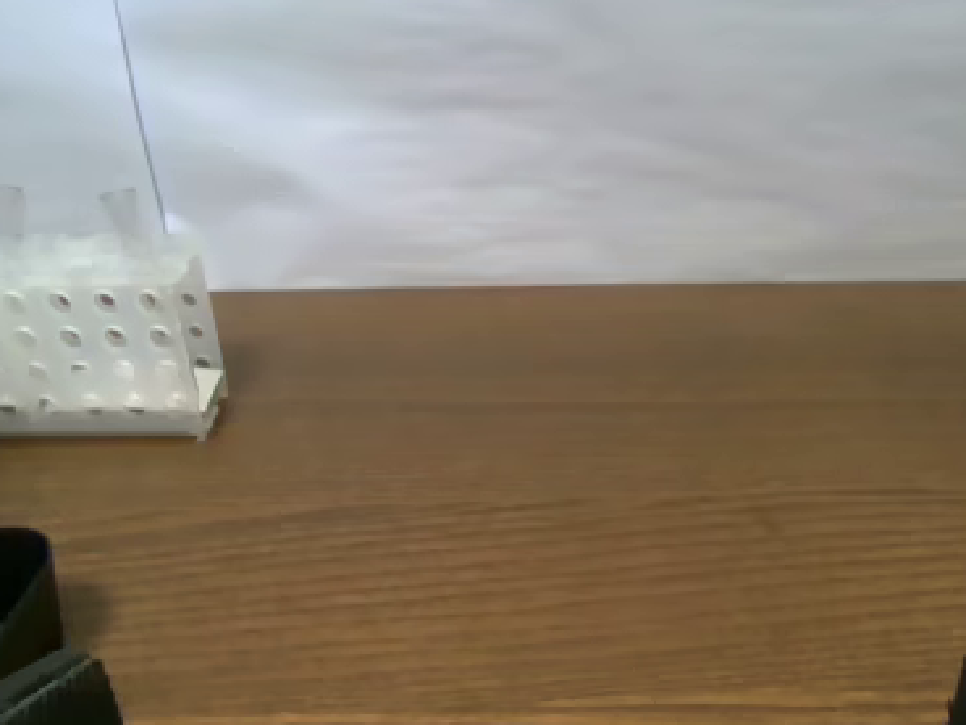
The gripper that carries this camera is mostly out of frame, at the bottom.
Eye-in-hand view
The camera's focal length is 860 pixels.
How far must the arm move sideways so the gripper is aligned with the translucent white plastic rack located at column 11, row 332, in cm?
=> Around 27.7 centimetres to the left.
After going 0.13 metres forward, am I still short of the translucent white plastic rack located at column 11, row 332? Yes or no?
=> Yes
